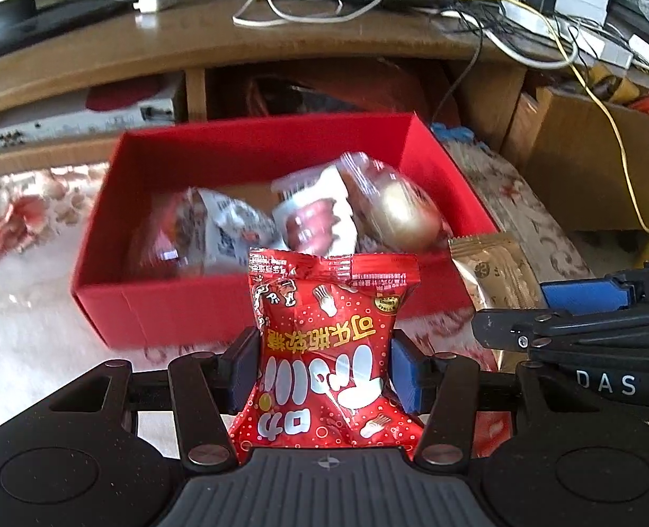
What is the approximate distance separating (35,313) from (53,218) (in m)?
0.117

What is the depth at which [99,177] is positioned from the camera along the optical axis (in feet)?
1.165

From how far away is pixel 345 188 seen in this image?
287mm

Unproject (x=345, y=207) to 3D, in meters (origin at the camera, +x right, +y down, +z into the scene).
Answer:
(0.015, -0.040, 0.278)

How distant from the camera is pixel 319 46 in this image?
0.334 meters

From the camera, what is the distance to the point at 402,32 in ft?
1.205

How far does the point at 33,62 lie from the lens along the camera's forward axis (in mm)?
309

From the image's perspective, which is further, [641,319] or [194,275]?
[194,275]

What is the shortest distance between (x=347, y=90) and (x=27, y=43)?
0.448m

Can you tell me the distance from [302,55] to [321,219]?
7.29 inches

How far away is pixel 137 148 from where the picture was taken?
0.321 m

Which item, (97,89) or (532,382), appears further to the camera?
(97,89)

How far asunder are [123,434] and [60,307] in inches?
10.42

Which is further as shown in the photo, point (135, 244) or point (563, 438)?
point (135, 244)

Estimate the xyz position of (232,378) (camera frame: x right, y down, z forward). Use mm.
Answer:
(-25, 31, 103)

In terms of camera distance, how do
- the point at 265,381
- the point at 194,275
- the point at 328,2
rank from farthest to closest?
the point at 328,2
the point at 194,275
the point at 265,381

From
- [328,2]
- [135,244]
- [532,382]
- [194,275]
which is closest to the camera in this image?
[532,382]

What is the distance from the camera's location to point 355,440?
12.7 cm

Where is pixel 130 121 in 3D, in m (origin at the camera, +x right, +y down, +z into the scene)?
(-0.208, -0.149, 0.367)

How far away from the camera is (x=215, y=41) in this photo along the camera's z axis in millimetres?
318

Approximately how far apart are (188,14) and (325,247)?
0.364 metres

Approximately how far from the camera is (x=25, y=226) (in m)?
0.315

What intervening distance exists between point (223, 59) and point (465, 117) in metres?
0.420
